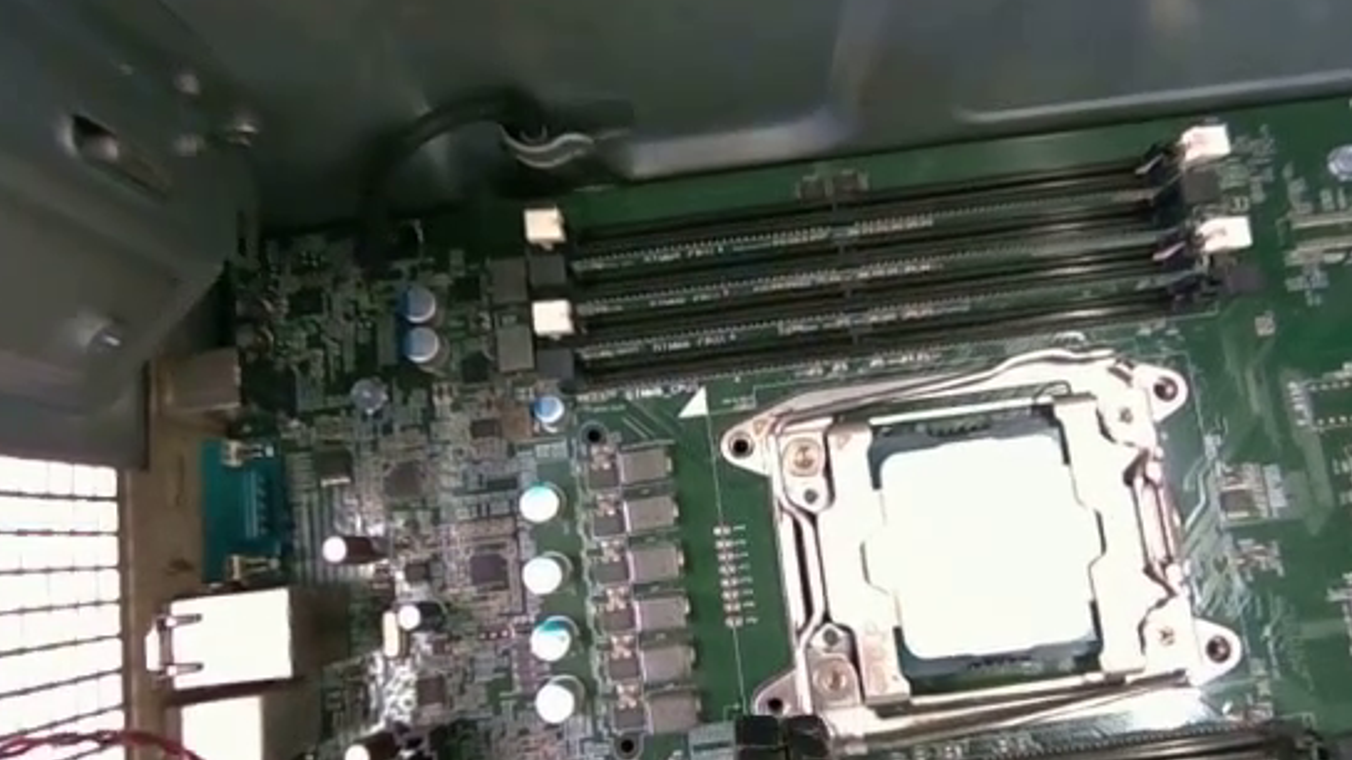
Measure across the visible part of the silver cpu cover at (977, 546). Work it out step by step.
Actual size ≈ 8.2 cm
Opposite edges: (785, 580), (1172, 513)
Size in the image = sqrt((1172 - 785)^2 + (580 - 513)^2) = 393 px
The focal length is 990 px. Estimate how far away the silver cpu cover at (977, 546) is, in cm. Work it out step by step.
Depth = focal length * actual size / size in the image = 990 * 8.2 / 393 = 20.7 cm
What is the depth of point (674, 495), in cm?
21.3
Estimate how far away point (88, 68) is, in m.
0.140
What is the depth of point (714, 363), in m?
0.218
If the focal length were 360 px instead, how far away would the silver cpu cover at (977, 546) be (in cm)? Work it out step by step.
Depth = focal length * actual size / size in the image = 360 * 8.2 / 393 = 7.5 cm
